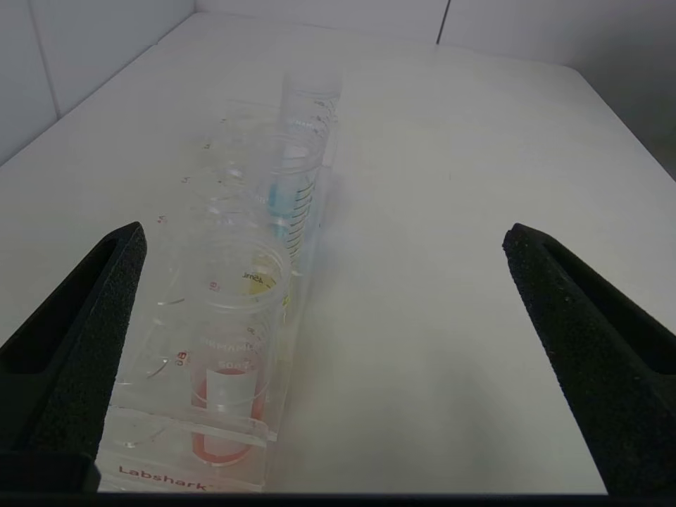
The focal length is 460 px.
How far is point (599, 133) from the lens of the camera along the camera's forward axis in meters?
0.554

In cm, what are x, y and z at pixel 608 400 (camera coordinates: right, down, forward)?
(4.7, 2.6, 8.6)

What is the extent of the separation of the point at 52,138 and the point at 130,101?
100mm

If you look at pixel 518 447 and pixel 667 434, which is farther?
pixel 518 447

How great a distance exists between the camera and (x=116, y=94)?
45.9cm

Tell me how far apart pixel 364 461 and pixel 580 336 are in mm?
156

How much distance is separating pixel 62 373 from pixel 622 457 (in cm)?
9.5

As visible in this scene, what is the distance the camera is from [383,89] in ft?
1.864

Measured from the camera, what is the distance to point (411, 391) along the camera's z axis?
10.03 inches

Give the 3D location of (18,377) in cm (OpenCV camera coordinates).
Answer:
(-5.1, 2.0, 6.7)

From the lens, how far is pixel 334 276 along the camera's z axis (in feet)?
1.024

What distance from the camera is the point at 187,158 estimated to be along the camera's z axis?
392 millimetres

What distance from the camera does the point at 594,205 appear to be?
1.422 feet

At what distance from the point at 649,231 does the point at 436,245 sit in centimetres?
19.9

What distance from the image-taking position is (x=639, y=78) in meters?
0.738

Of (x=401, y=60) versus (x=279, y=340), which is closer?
(x=279, y=340)

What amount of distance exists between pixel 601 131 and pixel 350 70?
30.9cm

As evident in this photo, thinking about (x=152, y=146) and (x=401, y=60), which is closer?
(x=152, y=146)

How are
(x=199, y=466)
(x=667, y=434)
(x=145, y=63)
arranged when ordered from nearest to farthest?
(x=667, y=434) → (x=199, y=466) → (x=145, y=63)

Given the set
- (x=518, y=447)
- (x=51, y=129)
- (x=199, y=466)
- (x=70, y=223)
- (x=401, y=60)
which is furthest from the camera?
(x=401, y=60)

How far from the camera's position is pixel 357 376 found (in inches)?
10.05

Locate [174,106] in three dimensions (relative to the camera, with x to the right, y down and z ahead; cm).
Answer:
(-17.1, -15.4, 45.7)

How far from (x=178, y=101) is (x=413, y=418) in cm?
39.7
